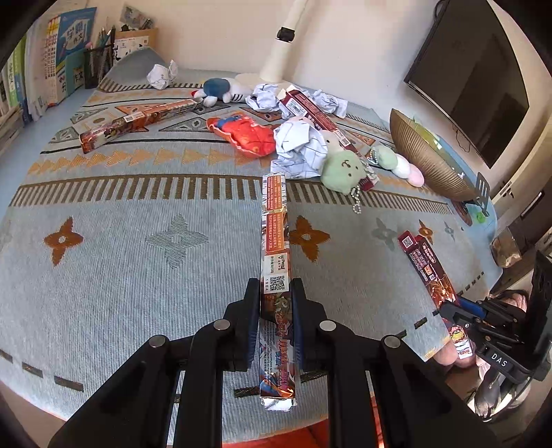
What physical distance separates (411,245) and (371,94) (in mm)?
526

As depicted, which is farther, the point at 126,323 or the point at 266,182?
the point at 266,182

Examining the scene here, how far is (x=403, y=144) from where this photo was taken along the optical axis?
0.314 meters

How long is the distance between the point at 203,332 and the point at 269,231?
0.259 feet

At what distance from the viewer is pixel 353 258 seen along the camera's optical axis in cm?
17.3

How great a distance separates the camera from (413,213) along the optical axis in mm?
258

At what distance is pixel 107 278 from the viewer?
103 mm

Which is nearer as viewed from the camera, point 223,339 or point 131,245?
point 223,339

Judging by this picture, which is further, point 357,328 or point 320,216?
point 320,216

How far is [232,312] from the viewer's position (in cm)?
8.6

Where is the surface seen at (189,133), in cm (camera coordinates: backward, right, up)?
(-21.1, -9.6, 11.1)

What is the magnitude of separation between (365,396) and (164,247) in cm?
13.7

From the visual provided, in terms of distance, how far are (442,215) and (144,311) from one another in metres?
0.444

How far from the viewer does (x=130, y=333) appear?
0.301ft

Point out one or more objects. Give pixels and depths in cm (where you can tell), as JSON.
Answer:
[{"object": "orange pouch", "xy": [248, 133], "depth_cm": 20.0}, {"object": "pen holder", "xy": [98, 64]}]

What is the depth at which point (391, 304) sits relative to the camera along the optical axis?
0.156 metres

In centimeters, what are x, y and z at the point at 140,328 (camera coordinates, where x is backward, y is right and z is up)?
(-9.5, -7.7, -5.7)

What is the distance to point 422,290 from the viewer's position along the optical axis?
0.578 feet
